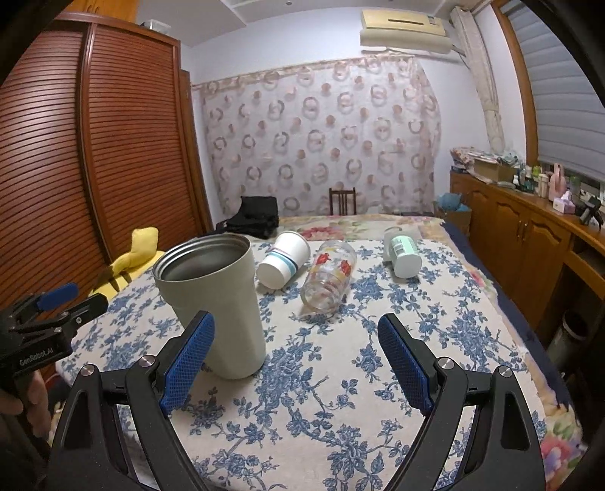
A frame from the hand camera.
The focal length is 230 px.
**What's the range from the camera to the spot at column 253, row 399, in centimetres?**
approximately 18.7cm

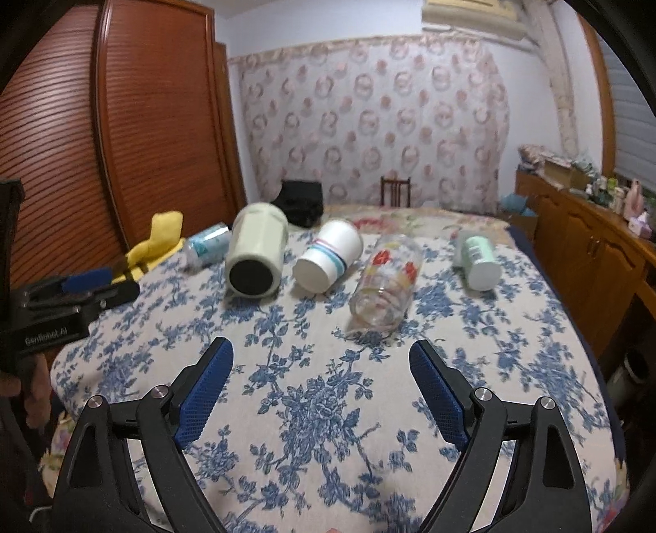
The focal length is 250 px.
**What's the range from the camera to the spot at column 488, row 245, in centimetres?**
approximately 27.0cm

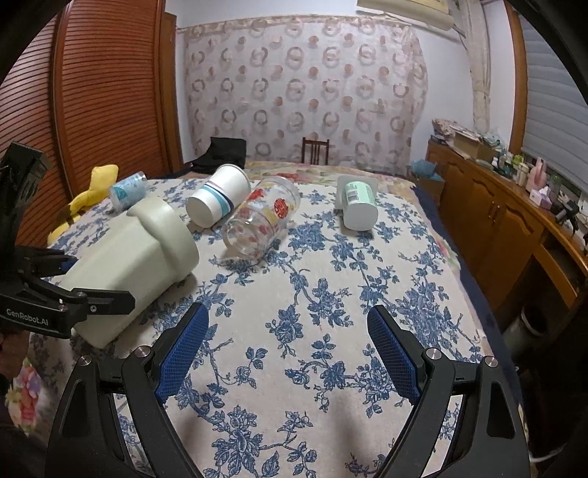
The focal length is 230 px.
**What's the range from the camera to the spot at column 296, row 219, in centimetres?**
approximately 31.9cm

